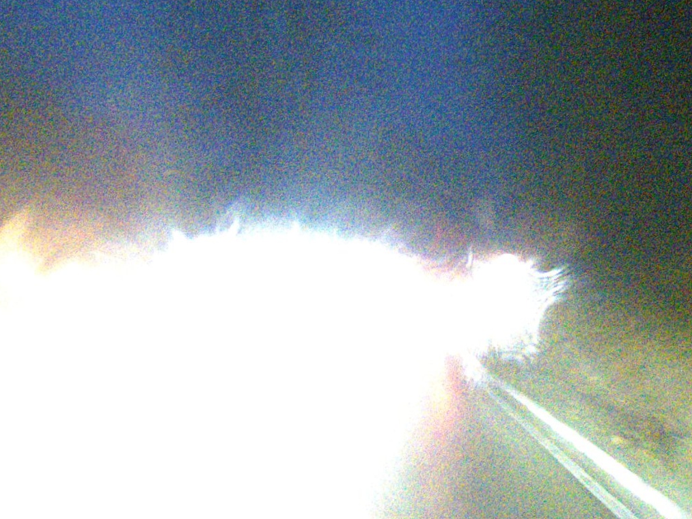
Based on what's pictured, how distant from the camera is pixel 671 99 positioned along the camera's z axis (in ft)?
74.5

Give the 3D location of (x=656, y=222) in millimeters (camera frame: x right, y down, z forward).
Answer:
(8372, -971, 29354)

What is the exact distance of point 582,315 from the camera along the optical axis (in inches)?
1132

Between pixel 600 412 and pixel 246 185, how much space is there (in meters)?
57.7

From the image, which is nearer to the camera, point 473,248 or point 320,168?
point 473,248

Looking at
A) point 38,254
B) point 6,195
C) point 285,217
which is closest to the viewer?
point 38,254

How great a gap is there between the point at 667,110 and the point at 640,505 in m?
19.3

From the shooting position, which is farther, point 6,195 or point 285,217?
point 285,217

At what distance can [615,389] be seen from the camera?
16426mm

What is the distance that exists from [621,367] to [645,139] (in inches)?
554

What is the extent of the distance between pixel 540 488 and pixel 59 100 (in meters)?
31.1

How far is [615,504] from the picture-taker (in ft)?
26.8

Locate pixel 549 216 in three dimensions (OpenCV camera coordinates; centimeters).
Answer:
(612, -124, 3284)

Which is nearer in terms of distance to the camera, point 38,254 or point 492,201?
point 38,254

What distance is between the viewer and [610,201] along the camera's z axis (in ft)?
107

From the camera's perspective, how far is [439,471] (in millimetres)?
9572

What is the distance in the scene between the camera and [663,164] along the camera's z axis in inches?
1170

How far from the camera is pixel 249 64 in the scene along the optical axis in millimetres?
70558

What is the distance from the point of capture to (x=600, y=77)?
86.5 ft

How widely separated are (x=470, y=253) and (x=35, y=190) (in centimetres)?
1430

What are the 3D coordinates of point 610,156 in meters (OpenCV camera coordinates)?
(7.91, -2.95, 32.63)

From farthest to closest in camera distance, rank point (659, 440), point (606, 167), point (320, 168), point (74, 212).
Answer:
point (320, 168), point (74, 212), point (606, 167), point (659, 440)

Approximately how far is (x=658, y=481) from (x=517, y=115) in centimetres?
2512
